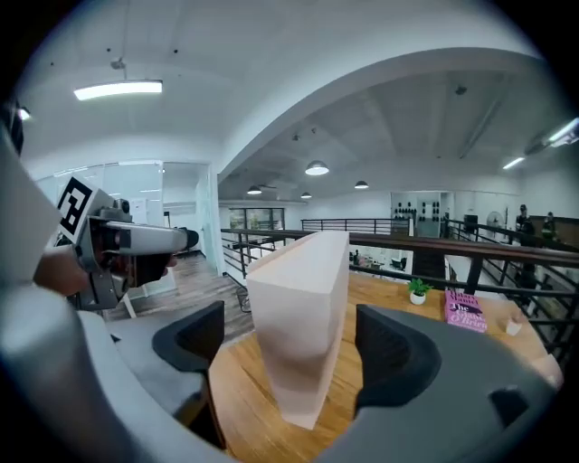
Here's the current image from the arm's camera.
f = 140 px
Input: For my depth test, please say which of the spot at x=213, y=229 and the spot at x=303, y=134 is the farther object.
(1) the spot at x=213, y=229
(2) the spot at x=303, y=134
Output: (2) the spot at x=303, y=134
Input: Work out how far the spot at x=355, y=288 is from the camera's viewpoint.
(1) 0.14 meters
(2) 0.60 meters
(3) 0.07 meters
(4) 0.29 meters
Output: (2) 0.60 meters
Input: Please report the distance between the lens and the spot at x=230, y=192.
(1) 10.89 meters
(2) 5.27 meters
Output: (2) 5.27 meters
